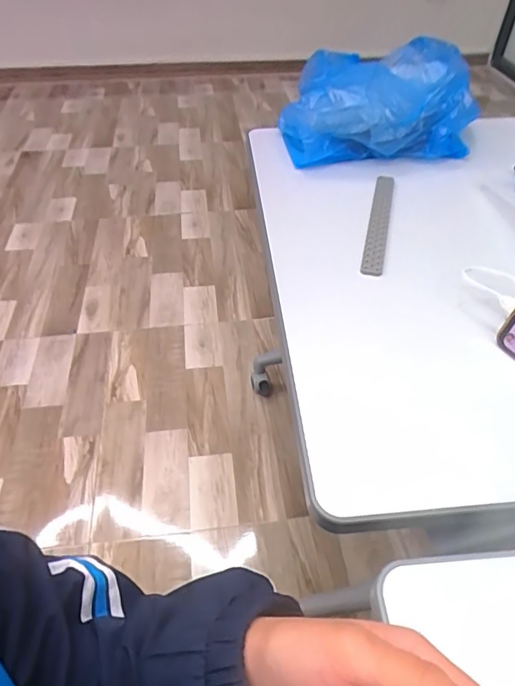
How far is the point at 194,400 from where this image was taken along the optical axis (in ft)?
3.876

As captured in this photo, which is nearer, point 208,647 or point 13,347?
point 208,647

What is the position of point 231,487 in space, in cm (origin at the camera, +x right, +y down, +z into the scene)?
(-5.7, 31.6, 102.7)

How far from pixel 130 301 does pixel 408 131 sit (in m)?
0.977

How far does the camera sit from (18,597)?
0.279m

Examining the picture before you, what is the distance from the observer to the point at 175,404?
1.180 metres

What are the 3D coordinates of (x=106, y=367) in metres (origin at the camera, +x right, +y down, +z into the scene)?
(-0.389, 0.064, 1.216)

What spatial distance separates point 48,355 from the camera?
1.251 meters

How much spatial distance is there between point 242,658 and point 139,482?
853 mm

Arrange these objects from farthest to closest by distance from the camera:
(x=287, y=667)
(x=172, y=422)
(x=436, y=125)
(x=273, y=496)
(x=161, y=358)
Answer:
(x=161, y=358) > (x=172, y=422) > (x=273, y=496) > (x=436, y=125) > (x=287, y=667)

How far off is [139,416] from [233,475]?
0.904ft

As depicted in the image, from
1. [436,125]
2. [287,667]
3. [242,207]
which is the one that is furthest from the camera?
[242,207]

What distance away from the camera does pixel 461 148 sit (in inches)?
28.12

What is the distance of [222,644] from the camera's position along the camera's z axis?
0.237 meters

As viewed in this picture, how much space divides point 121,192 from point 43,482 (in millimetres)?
1101

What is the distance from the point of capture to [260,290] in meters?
1.356

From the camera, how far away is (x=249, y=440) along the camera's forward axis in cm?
111.3

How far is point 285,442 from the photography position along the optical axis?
1.085 meters

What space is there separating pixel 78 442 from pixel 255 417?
0.414 metres

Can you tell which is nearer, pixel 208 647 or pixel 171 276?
pixel 208 647

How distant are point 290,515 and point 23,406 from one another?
688mm

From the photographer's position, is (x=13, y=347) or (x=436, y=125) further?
(x=13, y=347)

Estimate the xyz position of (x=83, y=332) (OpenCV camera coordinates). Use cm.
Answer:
(-49.5, -3.1, 134.1)
